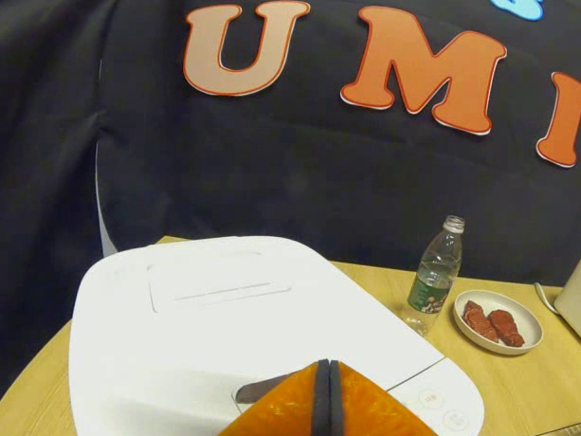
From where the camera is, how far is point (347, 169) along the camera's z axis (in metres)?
0.675

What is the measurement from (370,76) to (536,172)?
501 millimetres

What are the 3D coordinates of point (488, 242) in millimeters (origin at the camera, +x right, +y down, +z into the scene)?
(516, 62, 669)

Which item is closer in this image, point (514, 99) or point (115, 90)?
point (514, 99)

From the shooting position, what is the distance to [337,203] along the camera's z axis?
2.329 ft

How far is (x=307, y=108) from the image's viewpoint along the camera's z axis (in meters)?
0.640

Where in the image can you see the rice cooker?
(212, 346)

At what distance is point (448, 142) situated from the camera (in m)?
0.607

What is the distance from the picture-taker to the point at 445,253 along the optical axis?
0.391 meters

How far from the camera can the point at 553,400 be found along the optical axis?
0.243 m

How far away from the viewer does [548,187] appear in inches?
22.93

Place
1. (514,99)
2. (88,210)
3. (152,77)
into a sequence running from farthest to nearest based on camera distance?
(88,210) > (152,77) > (514,99)

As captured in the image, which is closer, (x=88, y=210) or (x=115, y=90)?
(x=115, y=90)

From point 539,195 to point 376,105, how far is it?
50.6 cm

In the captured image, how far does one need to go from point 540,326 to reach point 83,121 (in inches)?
48.81

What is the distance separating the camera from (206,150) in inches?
28.48

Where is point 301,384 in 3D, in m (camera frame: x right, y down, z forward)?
(0.003, 0.082, 0.113)

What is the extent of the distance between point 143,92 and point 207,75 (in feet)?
0.665

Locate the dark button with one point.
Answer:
(262, 390)
